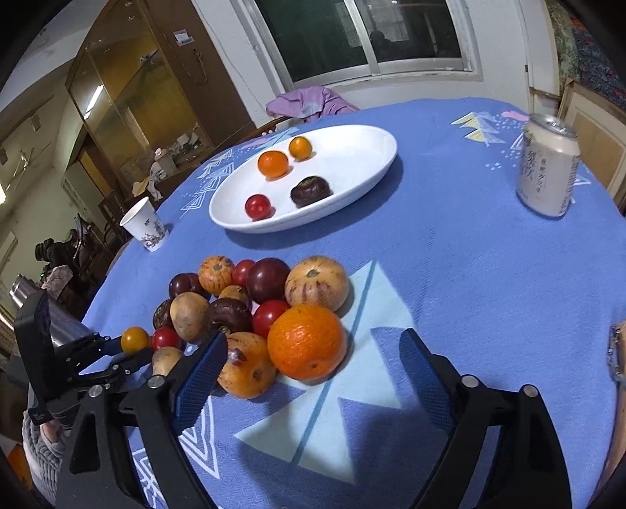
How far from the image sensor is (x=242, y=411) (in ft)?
0.47

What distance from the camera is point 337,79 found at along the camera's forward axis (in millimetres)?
1095

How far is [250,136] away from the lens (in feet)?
3.39

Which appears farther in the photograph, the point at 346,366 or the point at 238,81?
the point at 238,81

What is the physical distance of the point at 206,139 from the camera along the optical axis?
1.05 m

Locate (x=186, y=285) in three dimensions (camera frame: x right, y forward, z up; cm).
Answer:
(-12.4, 21.1, -1.8)

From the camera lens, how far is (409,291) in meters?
0.16

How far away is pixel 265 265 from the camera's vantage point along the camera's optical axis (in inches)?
7.06

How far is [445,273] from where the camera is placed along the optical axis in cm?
16.2

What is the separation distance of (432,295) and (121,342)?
0.30 meters

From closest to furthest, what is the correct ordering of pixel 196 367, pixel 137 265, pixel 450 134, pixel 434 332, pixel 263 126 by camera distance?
pixel 196 367 → pixel 434 332 → pixel 450 134 → pixel 137 265 → pixel 263 126

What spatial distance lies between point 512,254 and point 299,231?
0.20 meters

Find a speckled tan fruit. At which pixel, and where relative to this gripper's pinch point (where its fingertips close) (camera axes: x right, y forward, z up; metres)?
(246, 364), offset (-0.041, 0.000, -0.020)

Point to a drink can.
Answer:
(548, 168)

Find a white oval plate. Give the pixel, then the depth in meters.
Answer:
(352,165), 0.296 meters

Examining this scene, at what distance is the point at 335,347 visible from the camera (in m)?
0.13

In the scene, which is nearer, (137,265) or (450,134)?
(450,134)

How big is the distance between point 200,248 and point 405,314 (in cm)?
27.2

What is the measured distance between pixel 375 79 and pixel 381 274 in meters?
1.33

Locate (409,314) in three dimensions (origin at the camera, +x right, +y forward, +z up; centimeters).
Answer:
(6.4, 15.3, -3.2)
